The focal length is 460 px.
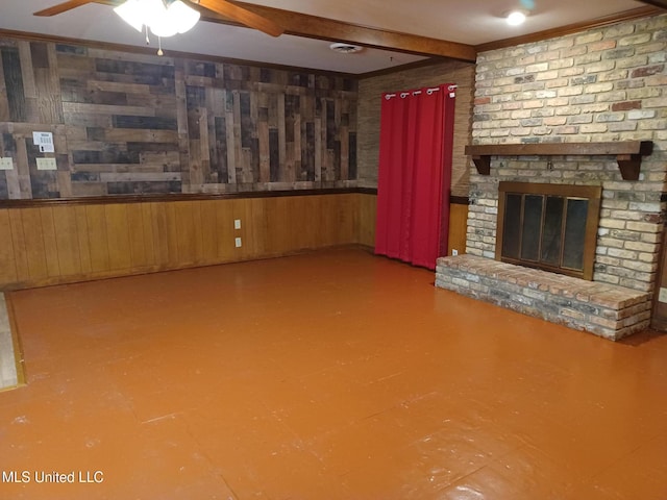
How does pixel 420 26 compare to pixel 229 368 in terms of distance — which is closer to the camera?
pixel 229 368

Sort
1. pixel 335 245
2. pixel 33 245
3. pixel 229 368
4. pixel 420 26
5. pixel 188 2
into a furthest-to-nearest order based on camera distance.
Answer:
pixel 335 245 > pixel 33 245 > pixel 420 26 > pixel 229 368 > pixel 188 2

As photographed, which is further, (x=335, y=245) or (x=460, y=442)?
(x=335, y=245)

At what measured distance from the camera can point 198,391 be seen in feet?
8.63

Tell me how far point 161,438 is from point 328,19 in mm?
3185

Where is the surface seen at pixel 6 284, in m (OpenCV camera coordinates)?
(-3.14, 0.34, 4.47)

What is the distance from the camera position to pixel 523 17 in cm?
354

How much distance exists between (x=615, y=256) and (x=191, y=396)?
11.0 feet

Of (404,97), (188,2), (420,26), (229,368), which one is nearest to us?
(188,2)

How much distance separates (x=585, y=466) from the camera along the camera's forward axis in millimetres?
1999

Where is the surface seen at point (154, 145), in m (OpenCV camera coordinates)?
(-1.95, -1.14, 5.06)

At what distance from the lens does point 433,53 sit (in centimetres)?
430

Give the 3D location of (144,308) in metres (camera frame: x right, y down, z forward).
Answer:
(-1.63, 0.51, 4.01)

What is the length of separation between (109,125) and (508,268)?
421cm

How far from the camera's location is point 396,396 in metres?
2.57

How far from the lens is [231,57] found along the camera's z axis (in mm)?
5254

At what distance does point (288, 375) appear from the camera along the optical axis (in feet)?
9.25

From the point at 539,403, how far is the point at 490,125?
9.69 ft

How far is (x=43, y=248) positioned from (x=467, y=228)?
14.2 ft

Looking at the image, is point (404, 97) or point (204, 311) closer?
point (204, 311)

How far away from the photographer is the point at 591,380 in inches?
109

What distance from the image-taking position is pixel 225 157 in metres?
5.54

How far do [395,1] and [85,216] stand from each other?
3.62m
